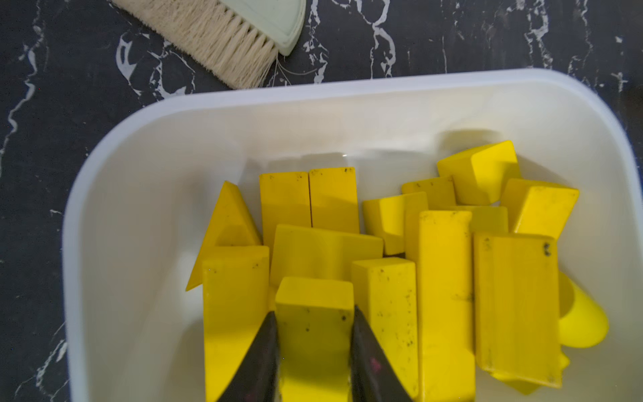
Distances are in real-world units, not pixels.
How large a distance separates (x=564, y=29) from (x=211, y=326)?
31.8cm

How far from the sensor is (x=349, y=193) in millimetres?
137

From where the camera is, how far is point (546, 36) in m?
0.180

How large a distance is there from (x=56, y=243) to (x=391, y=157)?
220 millimetres

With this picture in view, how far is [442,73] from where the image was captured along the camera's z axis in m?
0.169

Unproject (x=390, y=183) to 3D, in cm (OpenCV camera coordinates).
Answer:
(5.2, -0.8, 15.4)

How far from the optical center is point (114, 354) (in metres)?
0.098

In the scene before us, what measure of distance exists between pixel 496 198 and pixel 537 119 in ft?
0.138

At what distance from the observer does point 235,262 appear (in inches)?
4.06

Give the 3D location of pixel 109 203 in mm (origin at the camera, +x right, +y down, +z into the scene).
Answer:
(-92, 3, 100)

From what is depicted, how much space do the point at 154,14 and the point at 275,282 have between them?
0.172 meters

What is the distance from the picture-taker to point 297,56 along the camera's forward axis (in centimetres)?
15.9

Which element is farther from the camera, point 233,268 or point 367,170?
point 367,170

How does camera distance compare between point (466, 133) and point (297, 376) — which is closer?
point (297, 376)

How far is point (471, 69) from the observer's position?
171mm

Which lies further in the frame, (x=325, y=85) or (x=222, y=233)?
(x=222, y=233)

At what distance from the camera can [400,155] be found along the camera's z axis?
0.494ft

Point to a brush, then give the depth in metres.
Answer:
[225, 42], 0.145 metres
